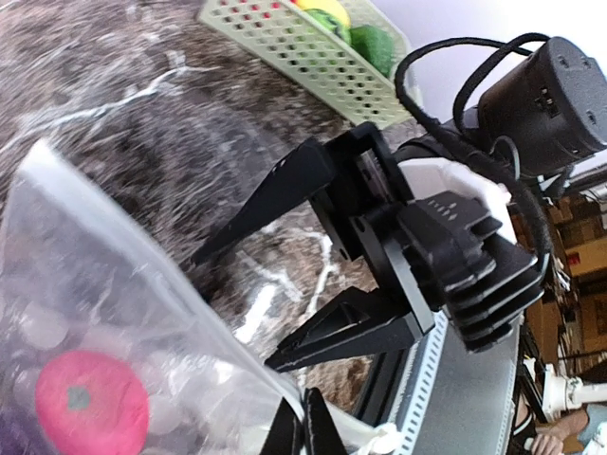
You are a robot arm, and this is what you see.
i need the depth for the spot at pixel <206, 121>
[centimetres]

About 26.8 cm.

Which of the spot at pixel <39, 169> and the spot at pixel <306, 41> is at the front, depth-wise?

The spot at pixel <39, 169>.

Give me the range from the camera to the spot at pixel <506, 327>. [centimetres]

About 6.7 cm.

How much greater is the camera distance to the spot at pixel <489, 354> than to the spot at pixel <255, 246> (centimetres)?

About 23.3 cm.

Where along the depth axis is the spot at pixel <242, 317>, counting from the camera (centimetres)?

About 23.9 cm.

